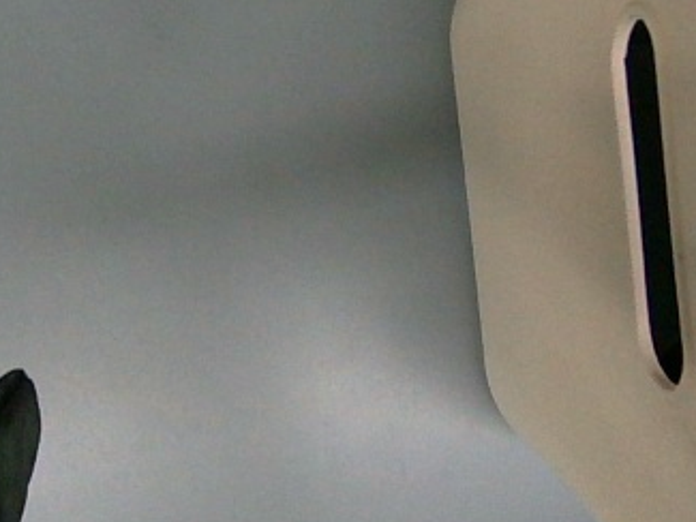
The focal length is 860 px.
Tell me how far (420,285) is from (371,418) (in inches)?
2.32

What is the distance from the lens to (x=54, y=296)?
34.3cm

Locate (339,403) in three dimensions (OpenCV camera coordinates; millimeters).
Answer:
(-4, 59, 356)

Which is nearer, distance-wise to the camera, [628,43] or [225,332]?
[628,43]

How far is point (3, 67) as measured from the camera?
1.110ft

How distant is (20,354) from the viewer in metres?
0.34

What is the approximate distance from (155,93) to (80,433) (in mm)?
143

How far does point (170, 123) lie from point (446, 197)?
0.388 ft

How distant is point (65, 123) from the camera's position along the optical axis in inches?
13.46

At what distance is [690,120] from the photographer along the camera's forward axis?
6.29 inches

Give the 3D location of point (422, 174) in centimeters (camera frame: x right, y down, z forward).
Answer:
(3.1, -3.6, 35.8)

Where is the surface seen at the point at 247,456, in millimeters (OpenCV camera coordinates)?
(-42, 81, 352)

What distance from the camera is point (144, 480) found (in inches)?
13.67

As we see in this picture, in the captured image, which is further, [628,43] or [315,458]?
[315,458]

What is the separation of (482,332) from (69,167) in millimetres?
184

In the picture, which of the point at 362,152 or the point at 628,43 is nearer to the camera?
the point at 628,43

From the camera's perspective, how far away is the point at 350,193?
0.35 m

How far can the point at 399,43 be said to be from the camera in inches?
14.01

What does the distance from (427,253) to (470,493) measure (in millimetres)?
102

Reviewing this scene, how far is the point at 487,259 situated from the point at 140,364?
0.478 feet

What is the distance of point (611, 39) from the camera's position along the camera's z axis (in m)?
0.19
